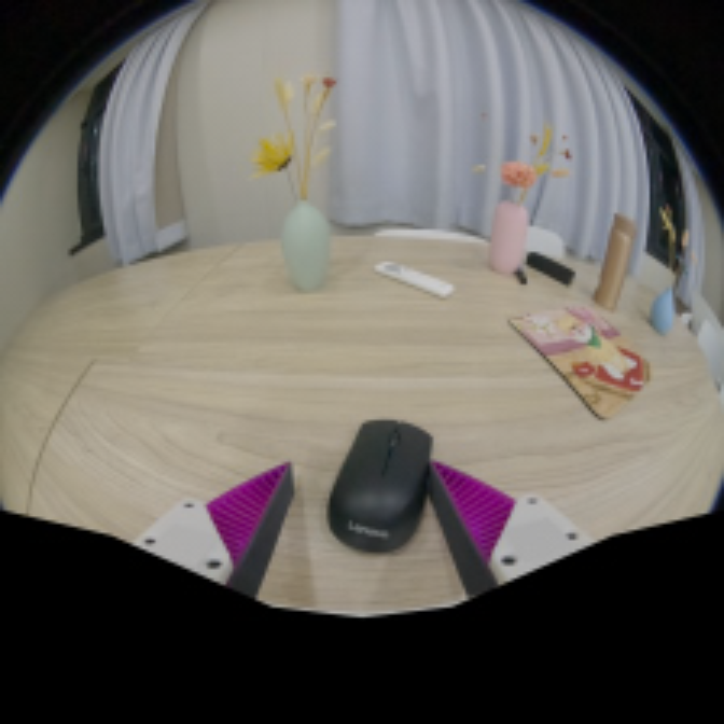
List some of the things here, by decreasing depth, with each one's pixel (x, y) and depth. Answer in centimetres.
1. white chair: [541, 240]; 94.5 cm
2. white remote control: [392, 269]; 46.2 cm
3. pink vase: [512, 221]; 41.8 cm
4. light green vase: [305, 244]; 35.9 cm
5. pink flower: [515, 172]; 33.8 cm
6. yellow flower: [276, 150]; 27.6 cm
7. black computer mouse: [379, 492]; 15.0 cm

